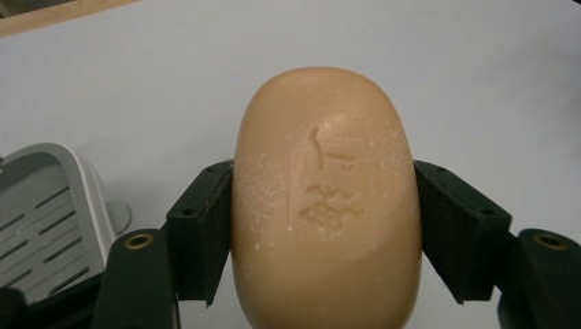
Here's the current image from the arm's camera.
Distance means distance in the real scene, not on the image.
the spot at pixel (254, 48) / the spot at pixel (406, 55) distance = 5.8 inches.
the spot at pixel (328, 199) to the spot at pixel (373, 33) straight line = 11.1 inches.
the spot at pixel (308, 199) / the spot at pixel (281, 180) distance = 0.3 inches.
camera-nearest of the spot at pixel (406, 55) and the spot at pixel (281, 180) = The spot at pixel (281, 180).
